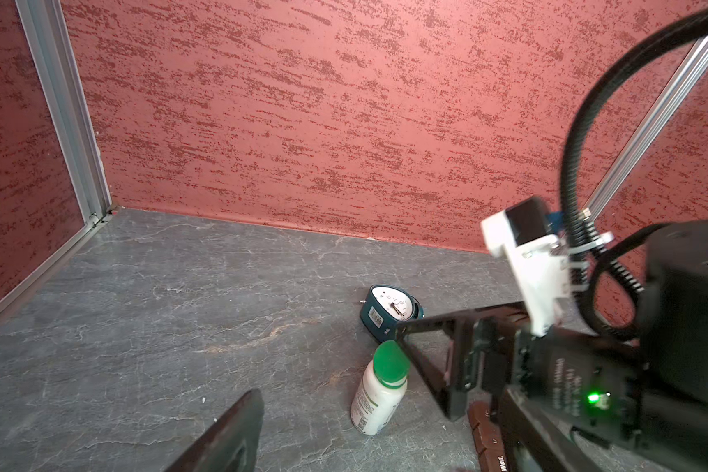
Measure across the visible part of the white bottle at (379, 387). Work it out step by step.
Actual size: about 4.6 cm
Opposite edges: (362, 380), (402, 397)
Apparent size = sqrt((402 - 362)^2 + (397 - 380)^2) = 43 px
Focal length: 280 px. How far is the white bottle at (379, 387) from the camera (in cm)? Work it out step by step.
Depth = focal length * actual size / apparent size = 280 * 4.6 / 43 = 30.0 cm
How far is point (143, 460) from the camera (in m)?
0.271
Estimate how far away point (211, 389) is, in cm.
33.6
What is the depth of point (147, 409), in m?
0.303
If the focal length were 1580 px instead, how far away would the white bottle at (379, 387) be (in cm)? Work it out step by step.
Depth = focal length * actual size / apparent size = 1580 * 4.6 / 43 = 169.0 cm
